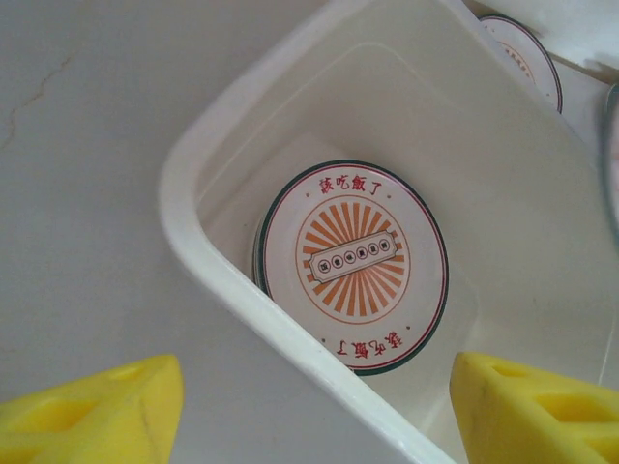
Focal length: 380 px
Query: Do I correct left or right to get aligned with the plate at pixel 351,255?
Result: The plate at pixel 351,255? right.
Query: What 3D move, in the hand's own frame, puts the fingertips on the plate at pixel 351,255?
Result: Go 3.2cm right, 8.6cm down and 21.2cm forward.
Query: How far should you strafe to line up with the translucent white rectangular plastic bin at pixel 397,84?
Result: My estimate is 6.0cm right.
